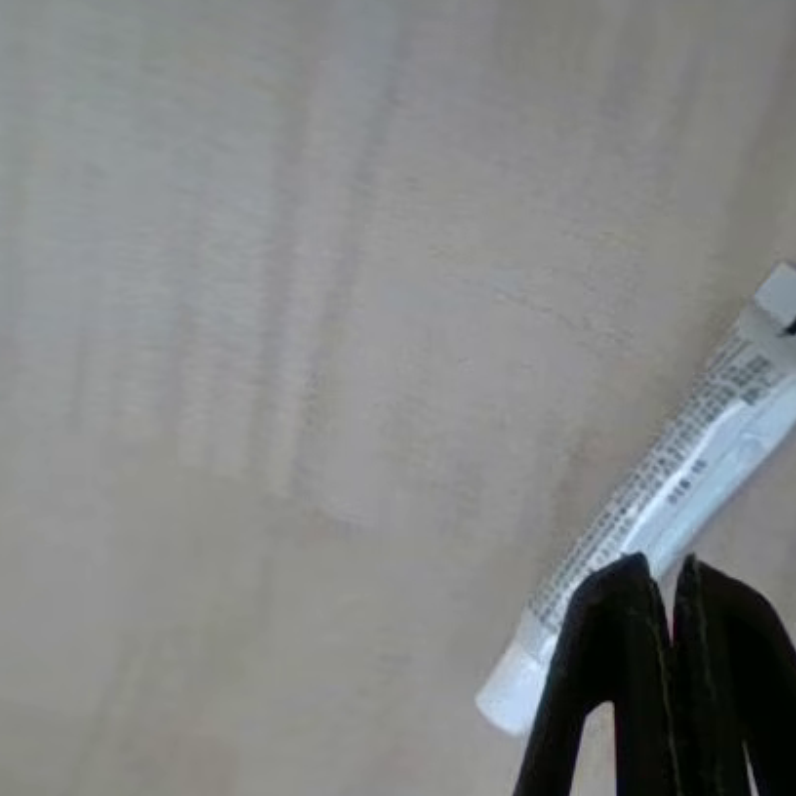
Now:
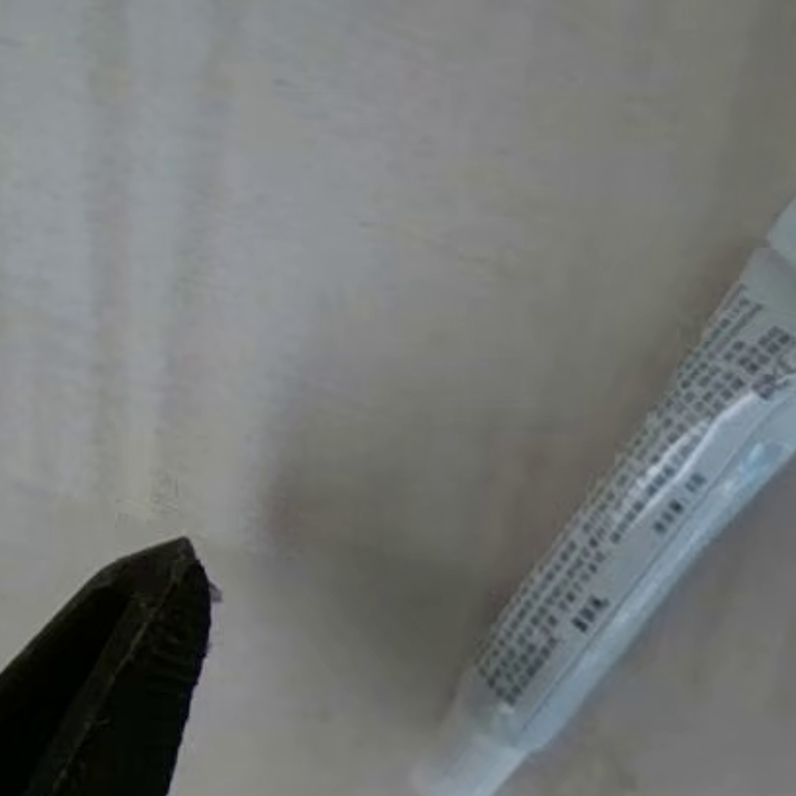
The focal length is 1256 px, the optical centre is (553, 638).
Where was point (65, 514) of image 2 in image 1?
[223, 491]
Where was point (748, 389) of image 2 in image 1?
[738, 398]
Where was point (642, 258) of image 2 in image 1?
[664, 309]
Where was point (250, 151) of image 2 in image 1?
[386, 227]
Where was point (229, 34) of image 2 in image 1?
[378, 146]
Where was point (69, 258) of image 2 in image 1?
[247, 300]
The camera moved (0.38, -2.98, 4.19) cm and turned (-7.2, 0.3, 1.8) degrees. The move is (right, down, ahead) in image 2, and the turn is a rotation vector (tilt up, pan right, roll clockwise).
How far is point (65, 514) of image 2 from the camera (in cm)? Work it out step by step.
Match in image 1: (223, 491)
Lens distortion: small
Without the rotation = (223, 491) rotated by (7.2, -0.3, -1.8) degrees = (201, 338)
Parallax in y = 338 - 514 = -176 px
Pixels from centre = 338 - 638 = -300 px
Depth = (focal length · move down - pixels from centre · move ahead) / parallax = (1256 · (-2.98) - (-300) · 4.19) / (-176) = (-3742.88 - (-1257)) / (-176) = -2485.88 / (-176) = 14.1 cm
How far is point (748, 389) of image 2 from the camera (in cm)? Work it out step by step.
Match in image 1: (738, 398)
Lens distortion: small
Without the rotation = (738, 398) rotated by (7.2, -0.3, -1.8) degrees = (727, 224)
Parallax in y = 224 - 389 = -165 px
Pixels from centre = 224 - 638 = -414 px
Depth = (focal length · move down - pixels from centre · move ahead) / parallax = (1256 · (-2.98) - (-414) · 4.19) / (-165) = (-3742.88 - (-1734.66)) / (-165) = -2008.22 / (-165) = 12.2 cm
